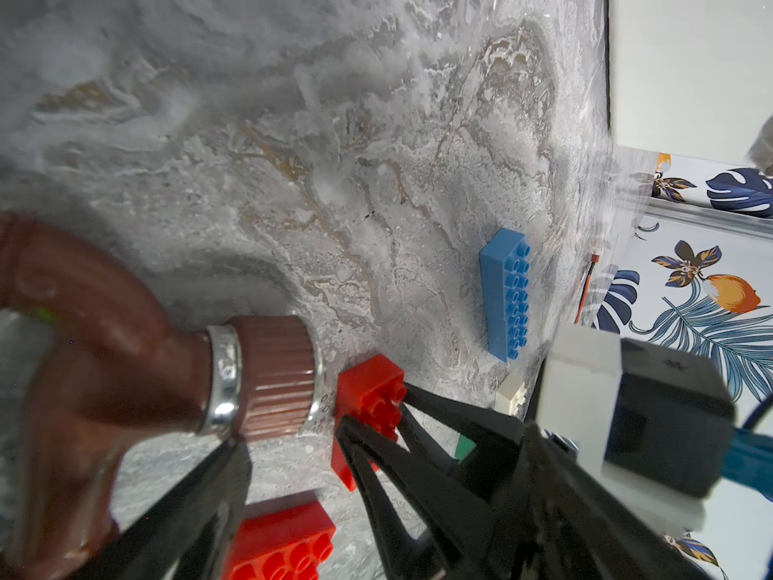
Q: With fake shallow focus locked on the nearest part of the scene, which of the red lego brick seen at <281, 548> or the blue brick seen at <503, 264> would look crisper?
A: The red lego brick.
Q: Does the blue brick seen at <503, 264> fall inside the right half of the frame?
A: Yes.
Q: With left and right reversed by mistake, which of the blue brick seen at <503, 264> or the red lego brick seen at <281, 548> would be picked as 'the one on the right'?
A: The red lego brick.
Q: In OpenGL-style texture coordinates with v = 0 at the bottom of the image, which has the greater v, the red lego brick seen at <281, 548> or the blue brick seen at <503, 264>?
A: The blue brick.
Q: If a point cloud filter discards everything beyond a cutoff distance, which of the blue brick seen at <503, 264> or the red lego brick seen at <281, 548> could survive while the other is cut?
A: The red lego brick.
